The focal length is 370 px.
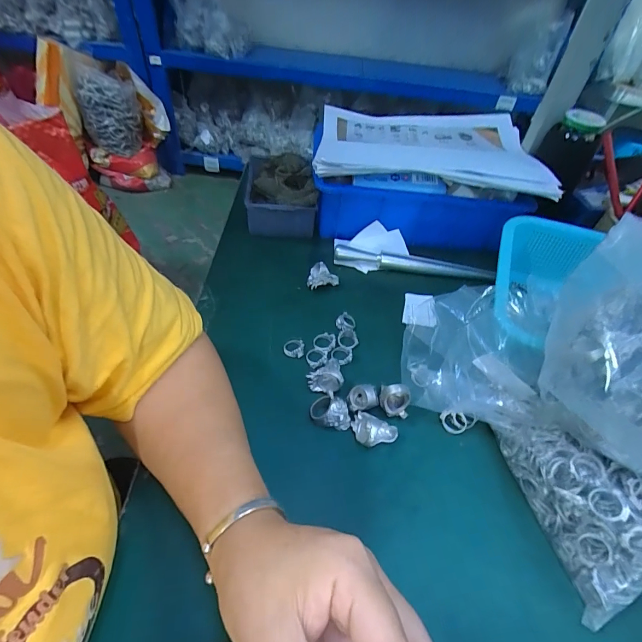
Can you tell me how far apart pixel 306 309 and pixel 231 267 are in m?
0.122

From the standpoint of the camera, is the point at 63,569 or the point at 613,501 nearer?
the point at 63,569

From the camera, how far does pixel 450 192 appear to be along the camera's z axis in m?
0.475

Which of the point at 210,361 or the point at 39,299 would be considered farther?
the point at 210,361

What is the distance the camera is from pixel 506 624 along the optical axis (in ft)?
0.812

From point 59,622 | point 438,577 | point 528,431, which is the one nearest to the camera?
point 59,622

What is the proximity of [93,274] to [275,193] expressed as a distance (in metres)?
0.391

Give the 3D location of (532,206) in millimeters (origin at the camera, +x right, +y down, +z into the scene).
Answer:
(276, -149, 479)

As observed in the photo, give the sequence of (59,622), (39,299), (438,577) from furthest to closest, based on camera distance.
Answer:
(438,577) > (59,622) > (39,299)

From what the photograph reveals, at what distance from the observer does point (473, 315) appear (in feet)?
1.138

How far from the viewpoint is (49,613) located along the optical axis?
171mm

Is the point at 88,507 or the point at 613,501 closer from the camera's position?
the point at 88,507

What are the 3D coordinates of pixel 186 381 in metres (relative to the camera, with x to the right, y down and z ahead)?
(-0.098, 0.044, 0.268)

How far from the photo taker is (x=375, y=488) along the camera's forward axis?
1.003 ft

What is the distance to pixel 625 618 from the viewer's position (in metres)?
0.257

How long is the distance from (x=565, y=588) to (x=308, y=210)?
450 millimetres

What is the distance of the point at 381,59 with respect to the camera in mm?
1832

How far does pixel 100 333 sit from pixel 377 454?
237 mm

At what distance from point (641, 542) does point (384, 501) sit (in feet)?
0.558

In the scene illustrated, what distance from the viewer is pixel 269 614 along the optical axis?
0.156m

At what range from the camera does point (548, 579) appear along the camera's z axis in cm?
27.1

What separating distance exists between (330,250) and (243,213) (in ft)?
0.407

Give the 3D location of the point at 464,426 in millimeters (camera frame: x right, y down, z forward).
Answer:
(134, 98, 343)
